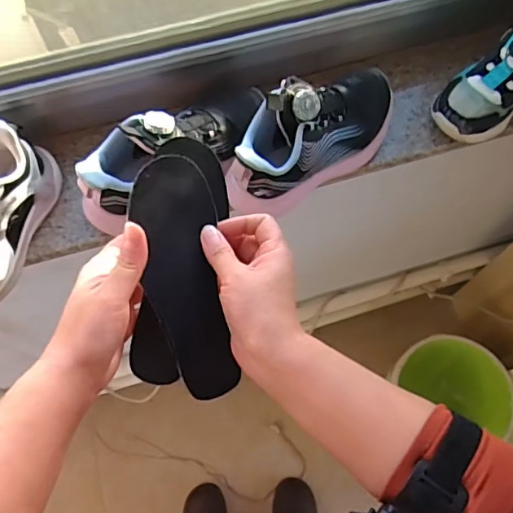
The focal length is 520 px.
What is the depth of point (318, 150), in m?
0.490
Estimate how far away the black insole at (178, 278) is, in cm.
41.7
